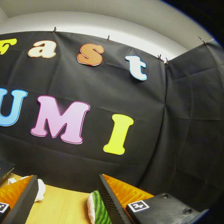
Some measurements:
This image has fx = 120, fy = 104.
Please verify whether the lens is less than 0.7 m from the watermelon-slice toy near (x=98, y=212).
yes
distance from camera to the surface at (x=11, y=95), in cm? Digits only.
66.5
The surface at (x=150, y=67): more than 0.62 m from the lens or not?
yes
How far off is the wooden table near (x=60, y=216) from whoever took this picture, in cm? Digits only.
30.6
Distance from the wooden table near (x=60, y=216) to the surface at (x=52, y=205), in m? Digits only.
0.085
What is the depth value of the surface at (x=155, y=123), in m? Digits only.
1.021
